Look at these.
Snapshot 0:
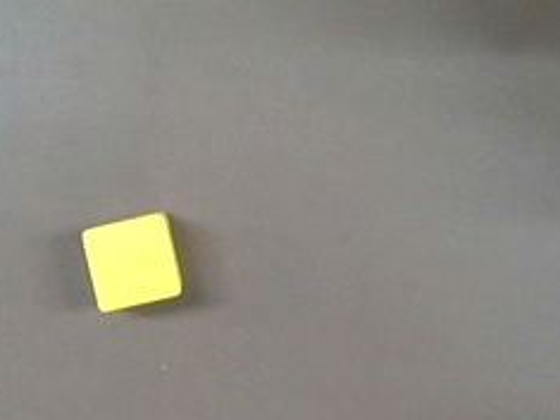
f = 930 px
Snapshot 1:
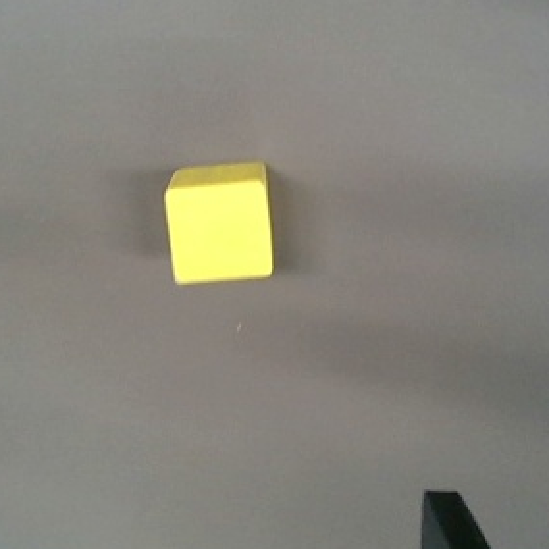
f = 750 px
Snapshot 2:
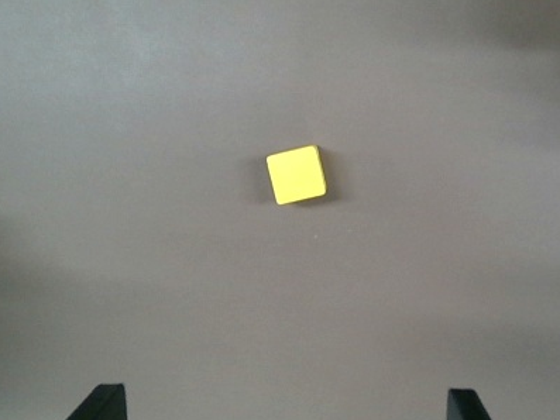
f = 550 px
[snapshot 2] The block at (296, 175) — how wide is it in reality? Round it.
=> 5 cm
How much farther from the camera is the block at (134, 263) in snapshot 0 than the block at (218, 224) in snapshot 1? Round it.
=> 17 cm
